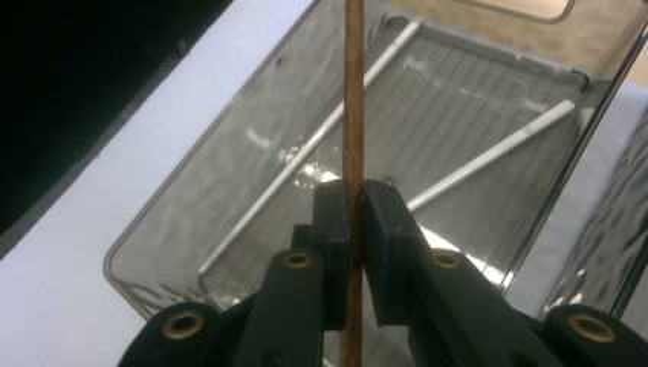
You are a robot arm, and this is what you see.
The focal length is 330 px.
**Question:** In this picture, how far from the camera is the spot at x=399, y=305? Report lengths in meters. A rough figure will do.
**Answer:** Its depth is about 0.07 meters.

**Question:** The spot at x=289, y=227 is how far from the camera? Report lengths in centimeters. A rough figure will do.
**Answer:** 22 centimeters or so.

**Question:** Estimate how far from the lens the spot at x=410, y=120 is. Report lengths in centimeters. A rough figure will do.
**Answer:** Estimated at 23 centimeters.

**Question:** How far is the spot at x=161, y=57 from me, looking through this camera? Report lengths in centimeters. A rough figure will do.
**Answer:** The depth is 120 centimeters.

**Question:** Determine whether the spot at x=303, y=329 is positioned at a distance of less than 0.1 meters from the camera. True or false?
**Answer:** true

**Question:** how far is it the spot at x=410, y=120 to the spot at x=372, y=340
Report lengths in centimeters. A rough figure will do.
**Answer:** Close to 14 centimeters.

